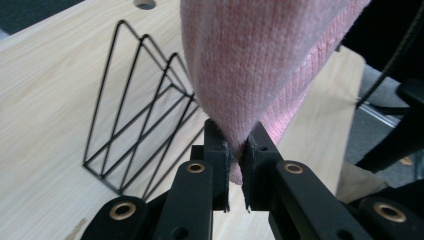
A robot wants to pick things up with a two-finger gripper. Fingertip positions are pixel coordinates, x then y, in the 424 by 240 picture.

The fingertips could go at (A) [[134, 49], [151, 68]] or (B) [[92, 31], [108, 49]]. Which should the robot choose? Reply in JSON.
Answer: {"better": "A", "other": "misses"}

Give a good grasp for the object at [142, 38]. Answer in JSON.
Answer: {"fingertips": [[83, 98], [164, 59]]}

